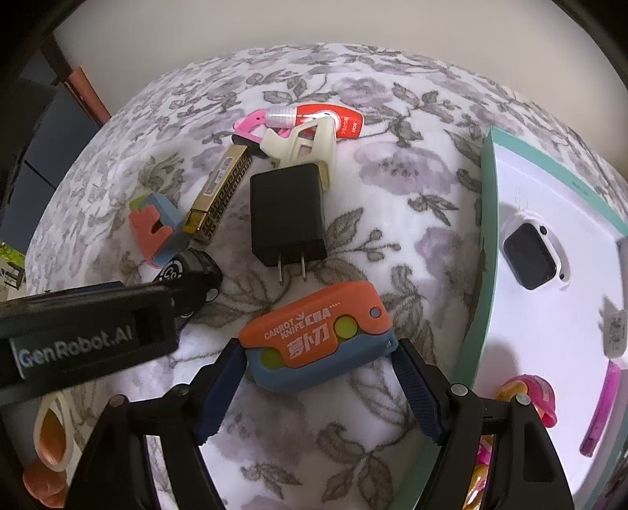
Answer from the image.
<question>From this vantage point, how far off is the spot at (216, 327), in cm?</question>
<answer>13.6 centimetres</answer>
<question>Between the spot at (492, 334) and the spot at (360, 165), which is at greater depth?</question>
<answer>the spot at (360, 165)</answer>
<question>Check which of the spot at (412, 230) and the spot at (444, 320) is farther from the camera.</question>
<answer>the spot at (412, 230)</answer>
<question>Determine the distance from the spot at (216, 327) to the spot at (444, 320). In cm, please.</question>
<answer>13.3 centimetres</answer>
<question>I want to know how far the spot at (492, 334) is from the spot at (412, 230). In cm, please.</question>
<answer>8.0 centimetres</answer>
<question>Tell me the distance between the camera and the spot at (344, 428). In cm, please.</question>
<answer>10.8 centimetres</answer>
<question>Please tell me the depth of the spot at (172, 272) as seen from the camera. In cm, please.</question>
<answer>12.2 centimetres</answer>
